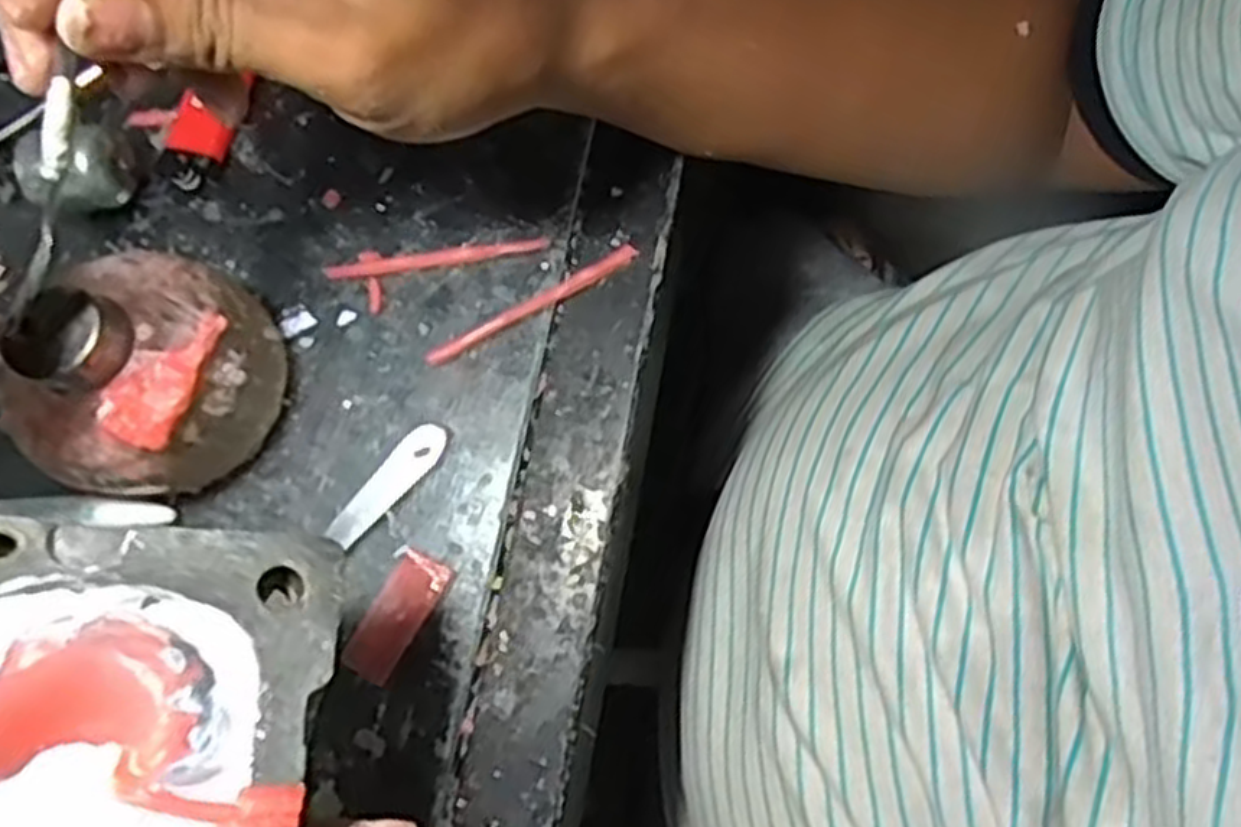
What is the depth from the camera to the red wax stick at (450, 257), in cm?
35.5
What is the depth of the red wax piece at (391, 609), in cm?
31.4
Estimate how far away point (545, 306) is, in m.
0.345
